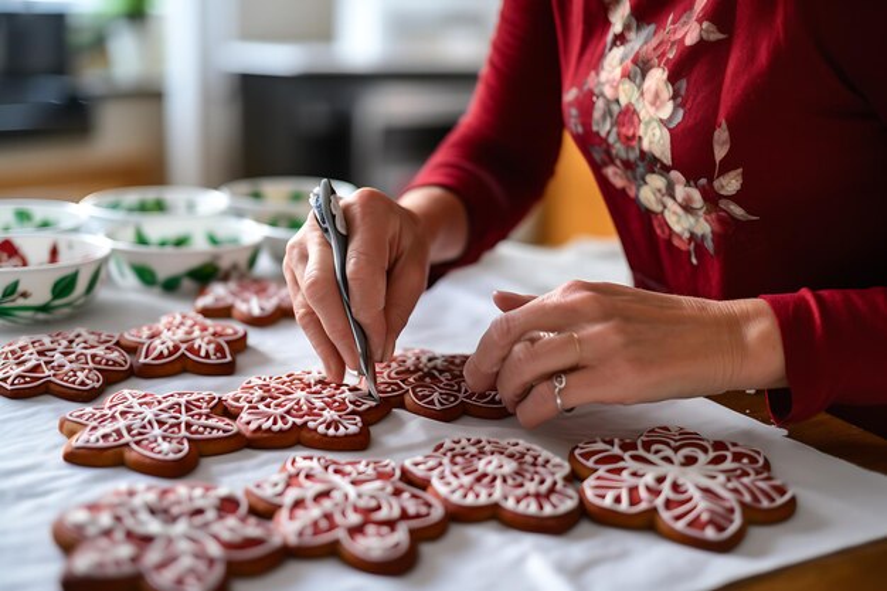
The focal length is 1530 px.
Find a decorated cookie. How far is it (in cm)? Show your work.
Position in the image: (680, 486)
Opposite edges: (573, 466), (794, 503)
Apparent span = sqrt((794 - 573)^2 + (503 - 466)^2) = 224 px
Real span: about 10.2 cm
Distance = focal length * real span / apparent span = 1530 * 10.2 / 224 = 69.7 cm
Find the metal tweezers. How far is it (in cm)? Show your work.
Position in the image: (340, 250)
Opposite edges: (320, 182), (377, 400)
Apparent span = sqrt((377 - 320)^2 + (400 - 182)^2) = 225 px
Real span: about 12.3 cm
Distance = focal length * real span / apparent span = 1530 * 12.3 / 225 = 83.6 cm
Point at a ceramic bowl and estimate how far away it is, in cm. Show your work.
Position in the image: (183, 251)
Opposite edges: (111, 258), (261, 243)
Apparent span = sqrt((261 - 111)^2 + (258 - 243)^2) = 151 px
Real span: about 9.8 cm
Distance = focal length * real span / apparent span = 1530 * 9.8 / 151 = 99.3 cm
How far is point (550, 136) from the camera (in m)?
1.076
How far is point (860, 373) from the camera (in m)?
0.726
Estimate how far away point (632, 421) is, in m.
0.778
